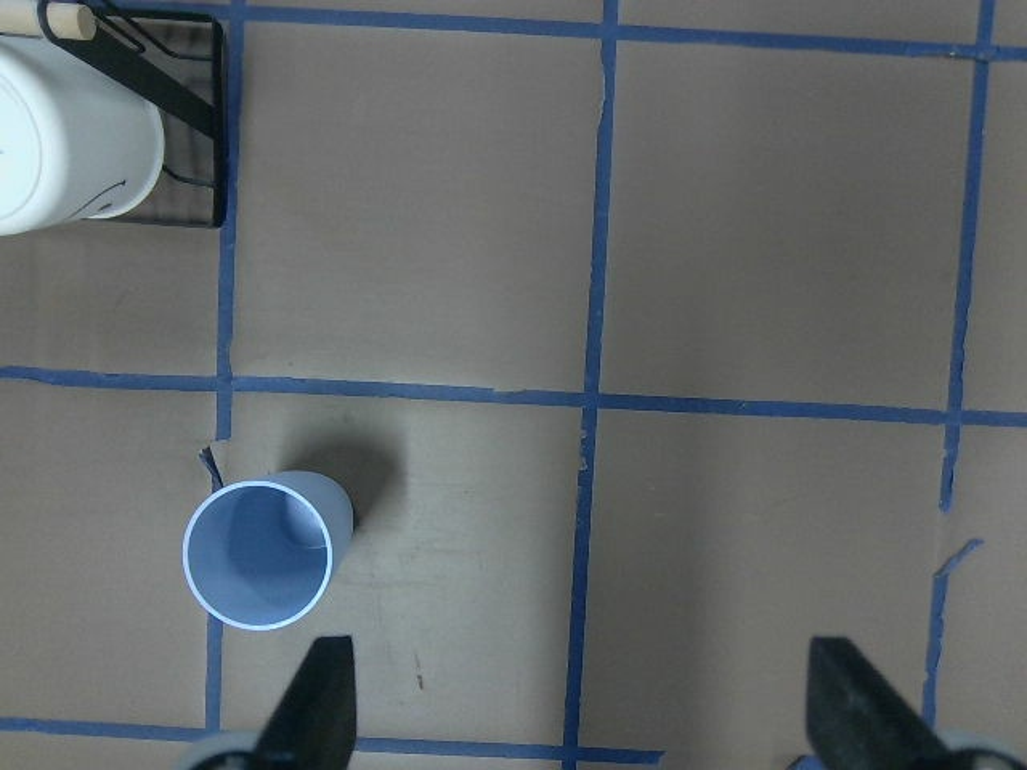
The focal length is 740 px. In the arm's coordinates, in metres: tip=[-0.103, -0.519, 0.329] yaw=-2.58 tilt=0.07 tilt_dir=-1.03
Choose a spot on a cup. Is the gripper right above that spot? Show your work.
Cup: pixel (265, 541)
Spot straight below the gripper: (536, 456)
Error right in the picture ≈ -0.171 m
Error up in the picture ≈ -0.051 m
Picture right, in the arm's axes = (cos(yaw), sin(yaw)) = (cos(-2.58), sin(-2.58)) = (-0.846, -0.533)
Picture up, in the arm's axes = (-sin(yaw), cos(yaw)) = (0.533, -0.846)
Move = error right · picture right + error up · picture up = -0.171 · (-0.846, -0.533) + (-0.051) · (0.533, -0.846) = (0.117, 0.134) m
New position = tip + move = (-0.103, -0.519) + (0.117, 0.134) = (0.014, -0.385) m
Length of the move = √(0.117² + 0.134²) = 0.178 m
Lined up (within 0.02 m)? 0.178 ≥ 0.02, so no
